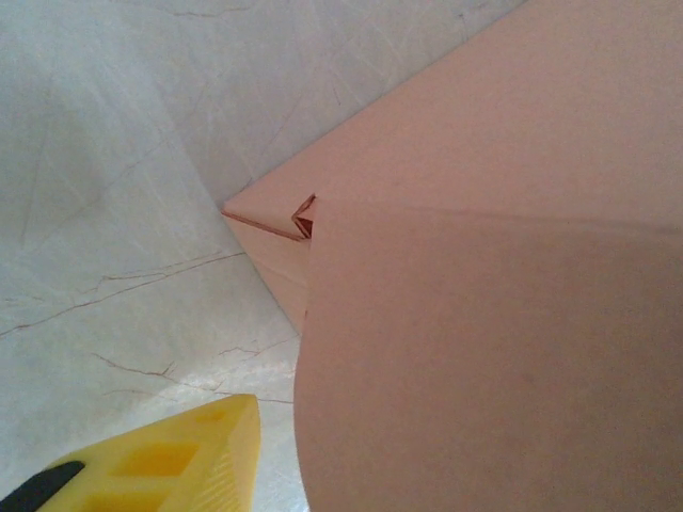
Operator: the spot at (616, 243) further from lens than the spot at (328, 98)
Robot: No.
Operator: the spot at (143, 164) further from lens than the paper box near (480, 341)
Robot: Yes.
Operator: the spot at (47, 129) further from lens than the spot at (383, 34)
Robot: No.
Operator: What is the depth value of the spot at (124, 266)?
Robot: 89 millimeters.
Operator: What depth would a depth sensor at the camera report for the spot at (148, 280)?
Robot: 93 millimeters.
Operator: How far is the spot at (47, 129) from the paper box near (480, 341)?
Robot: 83 millimeters.
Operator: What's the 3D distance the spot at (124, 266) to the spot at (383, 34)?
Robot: 88 millimeters.
